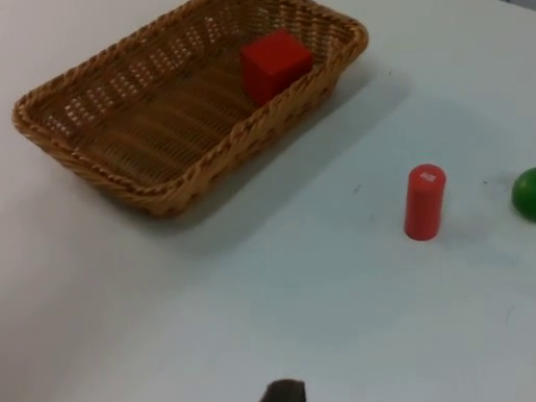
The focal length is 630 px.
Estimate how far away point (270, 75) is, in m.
0.563
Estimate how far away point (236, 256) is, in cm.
51.0
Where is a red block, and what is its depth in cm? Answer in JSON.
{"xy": [276, 60], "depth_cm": 57.2}
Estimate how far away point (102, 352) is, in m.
0.457
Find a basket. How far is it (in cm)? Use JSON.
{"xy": [153, 119], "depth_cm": 60.9}
